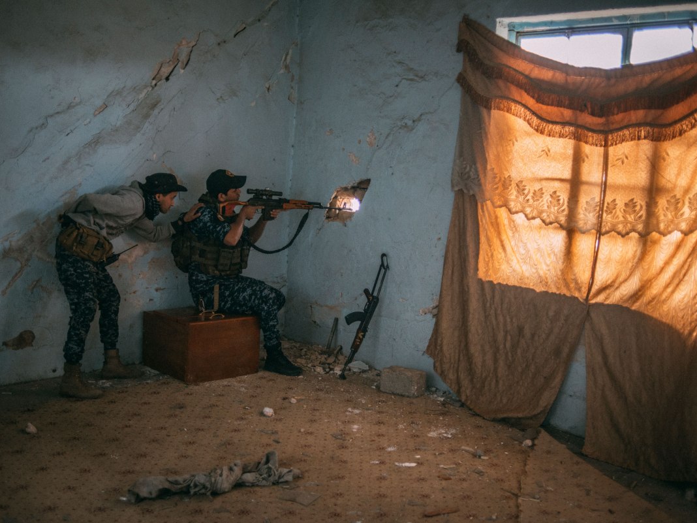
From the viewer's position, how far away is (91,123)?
13.9ft

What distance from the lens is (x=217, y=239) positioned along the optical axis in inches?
180

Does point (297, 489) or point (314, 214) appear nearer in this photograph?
point (297, 489)

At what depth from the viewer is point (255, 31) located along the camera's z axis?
5146mm

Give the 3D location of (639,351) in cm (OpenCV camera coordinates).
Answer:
(168, 52, 350)

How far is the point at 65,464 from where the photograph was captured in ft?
10.2

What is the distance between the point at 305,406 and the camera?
13.6 feet

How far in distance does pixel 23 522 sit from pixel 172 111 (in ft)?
10.1

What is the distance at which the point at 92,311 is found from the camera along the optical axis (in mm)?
4058

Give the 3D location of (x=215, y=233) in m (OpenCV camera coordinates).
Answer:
(-0.98, -0.21, 4.48)

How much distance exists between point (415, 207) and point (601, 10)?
179cm

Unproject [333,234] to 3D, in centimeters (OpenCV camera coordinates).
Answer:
(-13, -23, 524)

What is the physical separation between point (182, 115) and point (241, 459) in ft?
9.01

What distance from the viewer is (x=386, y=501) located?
293 cm

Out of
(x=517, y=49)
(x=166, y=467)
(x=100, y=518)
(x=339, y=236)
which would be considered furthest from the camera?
(x=339, y=236)

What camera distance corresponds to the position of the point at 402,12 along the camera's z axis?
15.3 ft

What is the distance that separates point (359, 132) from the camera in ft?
16.4

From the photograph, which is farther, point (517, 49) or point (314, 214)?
point (314, 214)

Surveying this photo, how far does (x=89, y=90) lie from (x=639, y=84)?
352 cm

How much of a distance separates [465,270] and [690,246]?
1432 millimetres

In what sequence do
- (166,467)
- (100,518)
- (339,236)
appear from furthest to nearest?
1. (339,236)
2. (166,467)
3. (100,518)

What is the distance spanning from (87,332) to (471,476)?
103 inches
